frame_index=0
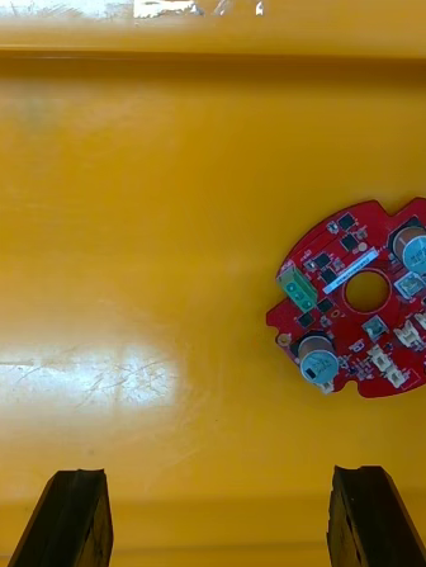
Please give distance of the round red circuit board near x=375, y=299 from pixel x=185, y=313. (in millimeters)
85

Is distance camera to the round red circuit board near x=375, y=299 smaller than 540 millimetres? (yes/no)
Yes.

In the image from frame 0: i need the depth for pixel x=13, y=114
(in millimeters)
184

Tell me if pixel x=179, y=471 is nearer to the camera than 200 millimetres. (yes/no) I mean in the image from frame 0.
No.

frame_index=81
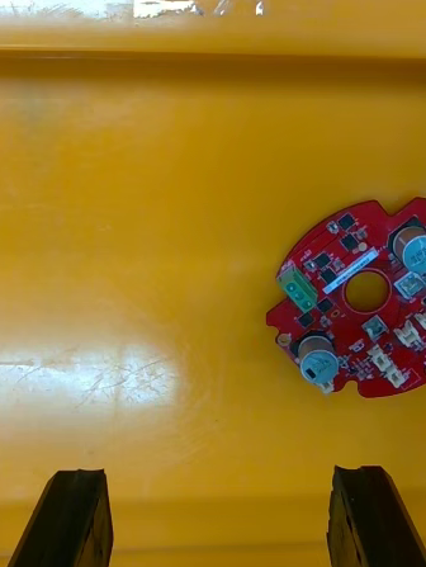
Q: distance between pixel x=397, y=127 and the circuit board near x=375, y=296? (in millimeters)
73

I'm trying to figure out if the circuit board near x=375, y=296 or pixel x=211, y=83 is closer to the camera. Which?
pixel x=211, y=83

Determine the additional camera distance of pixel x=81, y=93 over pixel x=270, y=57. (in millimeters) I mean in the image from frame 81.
55

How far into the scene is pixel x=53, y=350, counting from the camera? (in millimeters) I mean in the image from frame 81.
232

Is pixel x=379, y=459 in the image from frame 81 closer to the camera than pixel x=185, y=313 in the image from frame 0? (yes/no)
No.

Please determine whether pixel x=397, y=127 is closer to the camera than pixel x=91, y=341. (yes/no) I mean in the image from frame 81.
Yes.

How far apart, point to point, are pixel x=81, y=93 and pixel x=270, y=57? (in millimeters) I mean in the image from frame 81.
85

